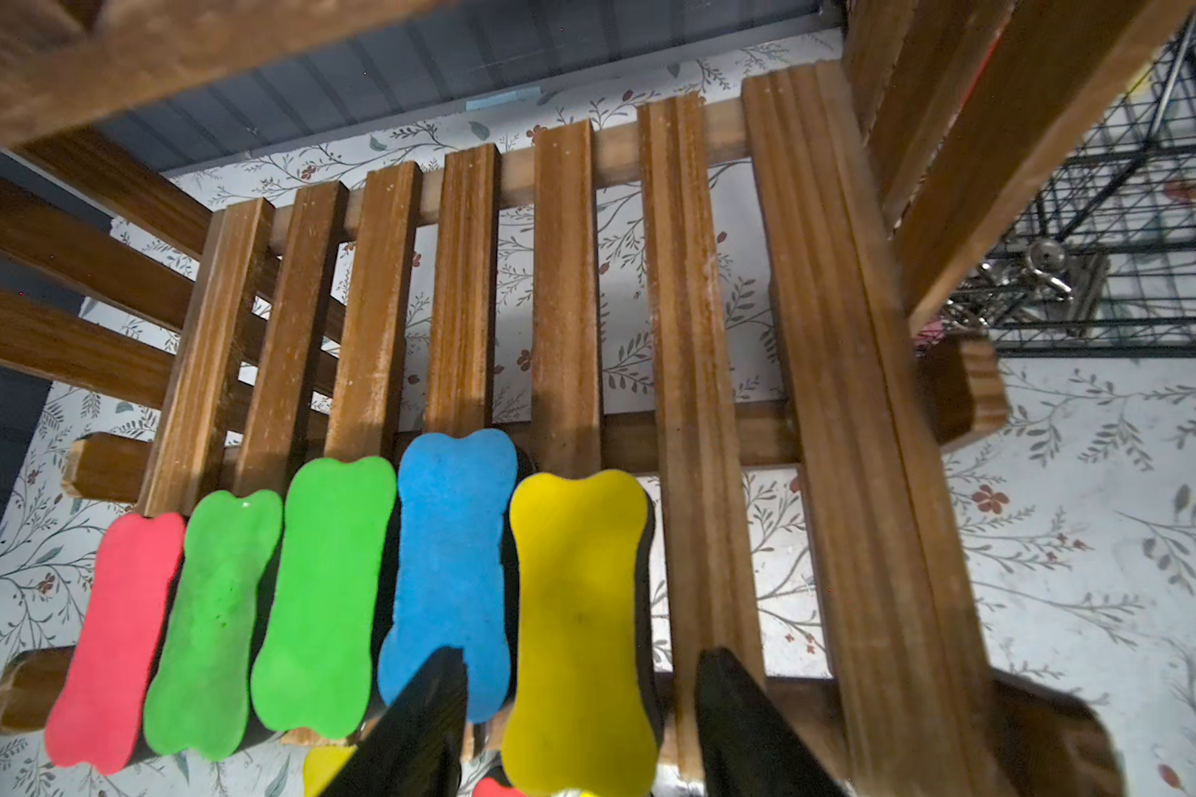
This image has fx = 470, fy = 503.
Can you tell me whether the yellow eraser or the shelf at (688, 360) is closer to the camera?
yellow eraser
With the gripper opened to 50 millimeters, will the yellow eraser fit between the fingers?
yes
